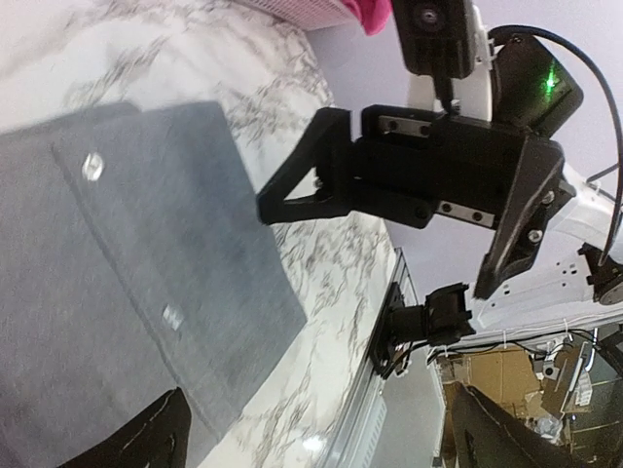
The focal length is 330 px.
Input: What about the grey garment at (157, 236), within 11 centimetres of the jaw tips? Answer yes or no.
Output: no
